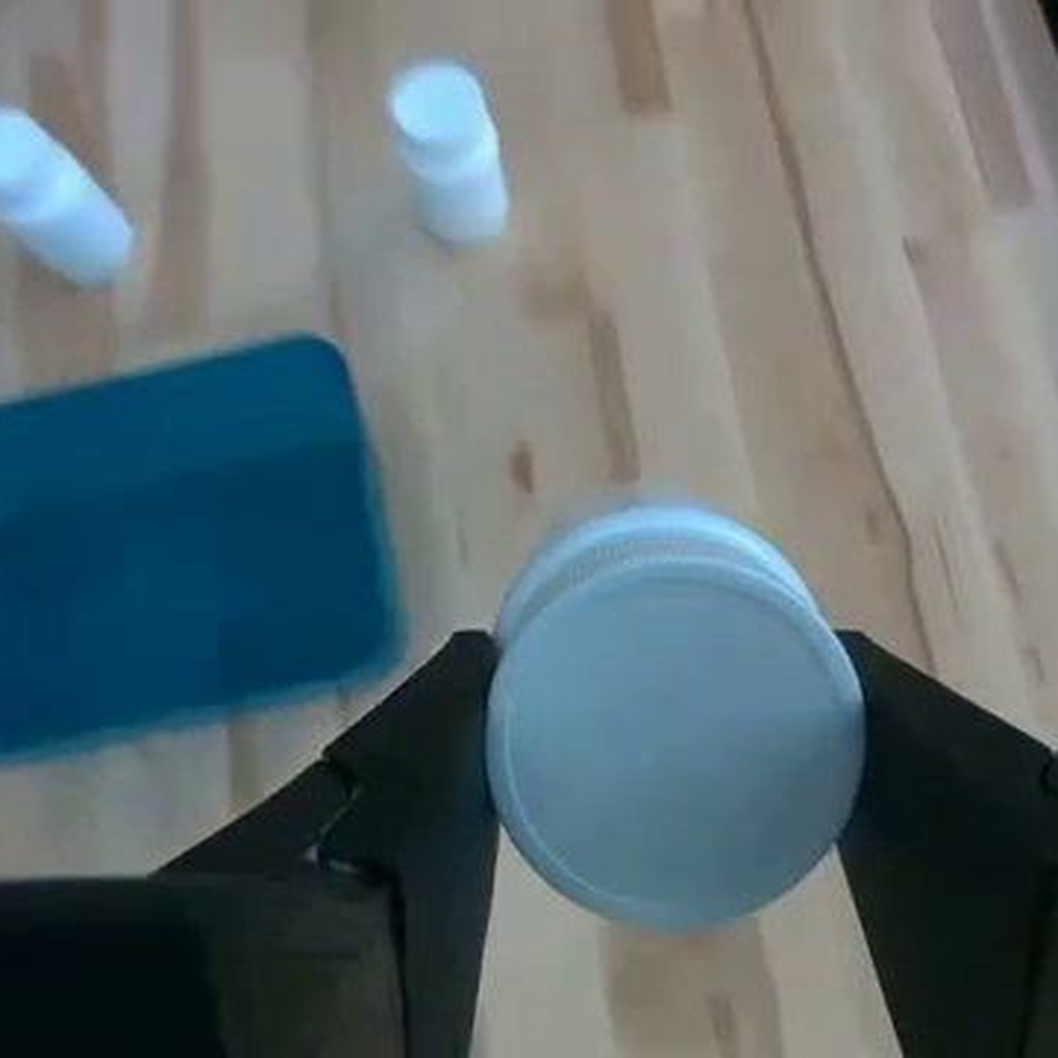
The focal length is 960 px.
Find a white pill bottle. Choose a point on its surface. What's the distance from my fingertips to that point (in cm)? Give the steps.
Where the fingertips would meet: pixel (682, 684), depth ≈ 10.9 cm
White pill bottle: pixel (677, 721), depth ≈ 8.5 cm
Forward = object depth - fingertip depth = 8.5 - 10.9 = -2.4 cm
Right of the fingertips ≈ -0.3 cm
Down from the fingertips ≈ -0.1 cm
Distance = √(forward² + right² + down²) = √((-2.4)² + (-0.3)² + (-0.1)²) = 2.4 cm
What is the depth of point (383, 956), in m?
0.06
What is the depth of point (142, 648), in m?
0.38
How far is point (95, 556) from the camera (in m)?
0.39
